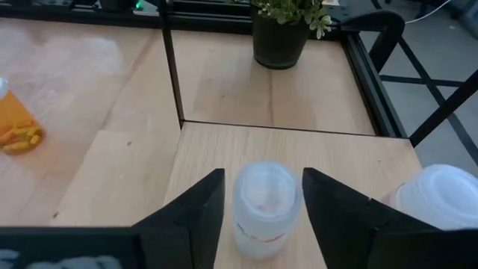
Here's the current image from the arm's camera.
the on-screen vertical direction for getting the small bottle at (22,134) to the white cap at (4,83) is up
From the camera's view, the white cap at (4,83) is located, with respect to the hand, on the left.
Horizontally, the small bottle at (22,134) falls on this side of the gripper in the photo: left
